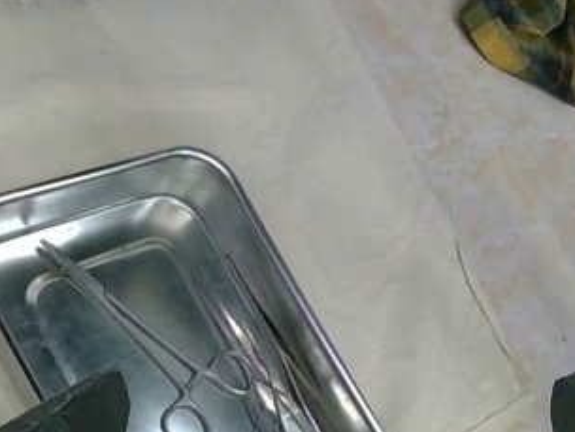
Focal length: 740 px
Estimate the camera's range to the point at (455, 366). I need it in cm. 50.6cm.
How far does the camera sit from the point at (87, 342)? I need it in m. 0.393m.
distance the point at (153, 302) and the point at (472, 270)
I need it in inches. 10.3in.
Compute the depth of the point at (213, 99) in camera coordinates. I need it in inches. 20.2in.
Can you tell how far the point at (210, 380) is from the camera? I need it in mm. 415mm.
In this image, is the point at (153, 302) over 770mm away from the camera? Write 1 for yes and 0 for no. 0
